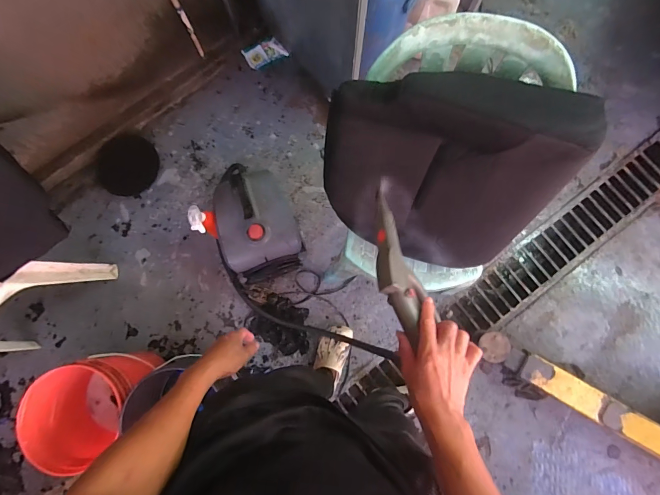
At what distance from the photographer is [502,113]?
586 millimetres

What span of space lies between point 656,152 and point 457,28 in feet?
5.172

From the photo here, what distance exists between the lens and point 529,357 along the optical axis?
4.320 feet

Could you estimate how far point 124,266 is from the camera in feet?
4.990

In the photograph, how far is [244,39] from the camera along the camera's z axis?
1.558m

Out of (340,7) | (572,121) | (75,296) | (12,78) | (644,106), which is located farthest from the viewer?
(644,106)

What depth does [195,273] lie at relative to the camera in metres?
1.518

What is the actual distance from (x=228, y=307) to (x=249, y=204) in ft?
1.664

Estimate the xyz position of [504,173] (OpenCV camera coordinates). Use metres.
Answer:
(0.339, -0.143, 0.678)

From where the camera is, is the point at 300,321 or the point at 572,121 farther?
the point at 300,321

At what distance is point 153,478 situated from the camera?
372 mm

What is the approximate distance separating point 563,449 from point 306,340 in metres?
1.127

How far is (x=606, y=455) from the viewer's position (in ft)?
4.565

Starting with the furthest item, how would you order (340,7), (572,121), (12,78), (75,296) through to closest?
(75,296) > (12,78) > (340,7) > (572,121)

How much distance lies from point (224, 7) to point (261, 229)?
35.44 inches

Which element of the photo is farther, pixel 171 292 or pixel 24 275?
pixel 171 292

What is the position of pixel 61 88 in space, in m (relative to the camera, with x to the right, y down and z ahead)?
(-1.003, -0.594, 1.307)

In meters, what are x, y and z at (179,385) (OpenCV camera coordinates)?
(-0.221, 0.202, 0.513)

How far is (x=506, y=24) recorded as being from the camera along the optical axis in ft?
2.054

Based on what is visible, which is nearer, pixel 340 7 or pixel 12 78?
pixel 340 7

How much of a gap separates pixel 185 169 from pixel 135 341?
768 millimetres

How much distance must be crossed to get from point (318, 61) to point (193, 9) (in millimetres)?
503

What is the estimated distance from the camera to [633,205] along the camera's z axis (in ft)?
5.084
